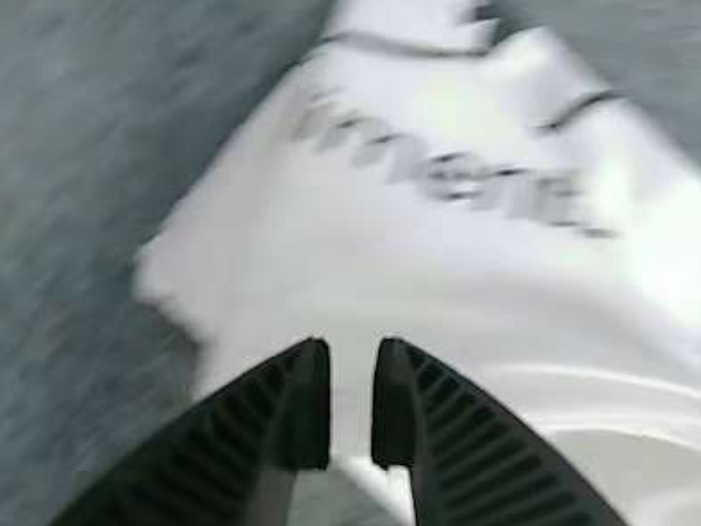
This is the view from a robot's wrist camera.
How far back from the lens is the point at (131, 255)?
0.226 m
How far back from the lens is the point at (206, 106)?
0.241 m
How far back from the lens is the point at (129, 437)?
0.209 m
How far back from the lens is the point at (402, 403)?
0.115 m
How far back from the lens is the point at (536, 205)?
0.209 m
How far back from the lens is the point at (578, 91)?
0.228 m
